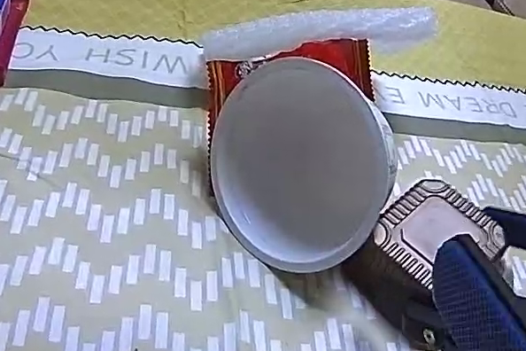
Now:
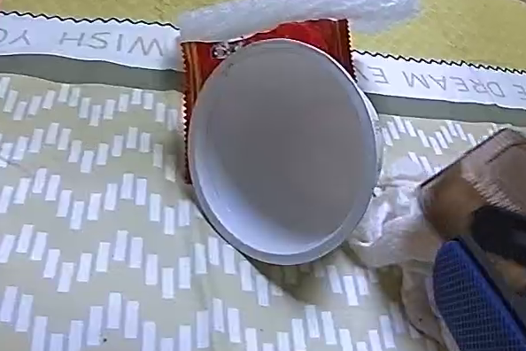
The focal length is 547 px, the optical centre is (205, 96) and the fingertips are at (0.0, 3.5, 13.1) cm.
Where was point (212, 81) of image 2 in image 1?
[233, 98]
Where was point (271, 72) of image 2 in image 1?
[290, 90]
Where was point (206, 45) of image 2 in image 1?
[231, 64]
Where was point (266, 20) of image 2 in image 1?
[288, 40]
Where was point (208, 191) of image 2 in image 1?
[231, 205]
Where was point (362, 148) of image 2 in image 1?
[377, 165]
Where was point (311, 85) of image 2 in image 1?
[328, 103]
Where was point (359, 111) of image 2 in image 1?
[373, 129]
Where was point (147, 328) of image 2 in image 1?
[176, 339]
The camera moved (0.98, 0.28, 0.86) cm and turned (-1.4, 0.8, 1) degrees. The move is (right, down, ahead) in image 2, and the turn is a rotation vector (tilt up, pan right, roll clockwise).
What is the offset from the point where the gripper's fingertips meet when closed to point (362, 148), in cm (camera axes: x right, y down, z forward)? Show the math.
Match in image 1: (377, 165)
Lens distortion: too large to triangulate
Estimated depth ≈ 20.8 cm
Right of the camera ≈ 6.2 cm
Down from the camera ≈ 2.0 cm
From the fingertips = (right, down, depth) - fingertips = (6.2, 2.0, 20.8) - (0.0, 3.5, 13.1) = (6.2, -1.5, 7.7) cm
If I closed now, would that point be between the fingertips? no
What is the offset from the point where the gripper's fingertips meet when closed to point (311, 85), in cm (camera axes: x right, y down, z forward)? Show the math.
Match in image 1: (328, 103)
Lens distortion: small
With the camera's turn undone = (328, 103) rotated by (1.4, -0.8, -1) degrees = (320, 88)
Shift in x = 320 - 311 = 9 px, too small to triangulate
Estimated depth ≈ 22.2 cm
Right of the camera = (x - centre x) · depth / focal length = (311 - 205) · 22.2 / 547 = 4.3 cm
Down from the camera = (y - centre y) · depth / focal length = (85 - 96) · 22.2 / 547 = -0.4 cm
From the fingertips = (right, down, depth) - fingertips = (4.3, -0.4, 22.2) - (0.0, 3.5, 13.1) = (4.3, -3.9, 9.1) cm
If I closed now, would that point be between the fingertips? no
